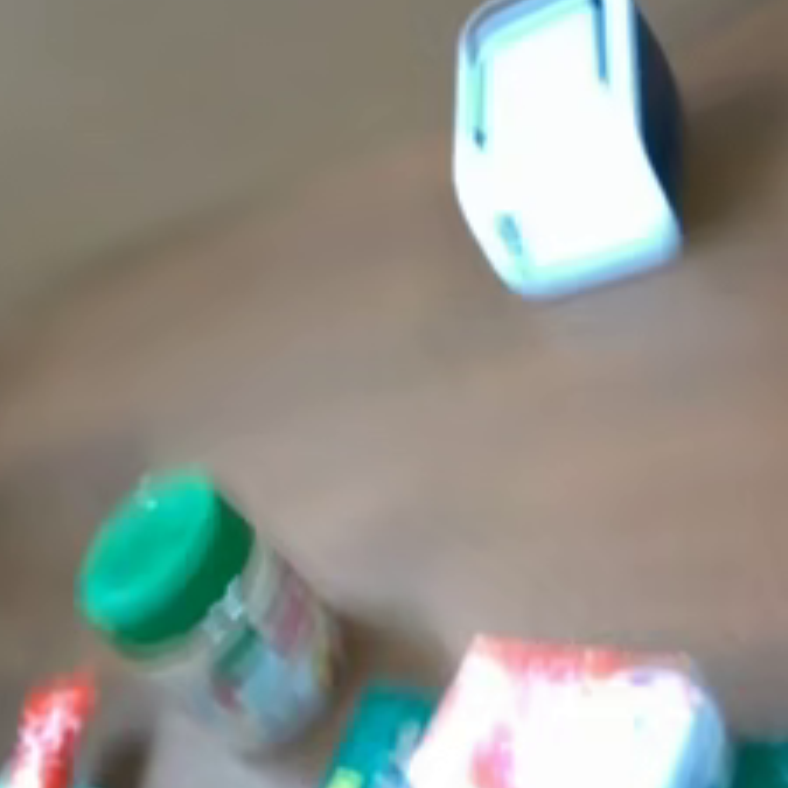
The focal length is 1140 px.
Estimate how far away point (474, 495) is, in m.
0.452
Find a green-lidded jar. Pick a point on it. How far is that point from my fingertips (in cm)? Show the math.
Where the fingertips would meet: pixel (285, 665), depth: about 9.5 cm
Green-lidded jar: pixel (201, 604), depth: about 38.7 cm
Ahead = object depth - fingertip depth = 38.7 - 9.5 = 29.2 cm
Right of the fingertips: about -2.9 cm
Down from the fingertips: about 8.7 cm
Straight-line distance = sqrt(ahead^2 + right^2 + down^2) = sqrt(29.2^2 + (-2.9)^2 + 8.7^2) = 30.6 cm
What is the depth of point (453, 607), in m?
0.414
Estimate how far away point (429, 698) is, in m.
0.377
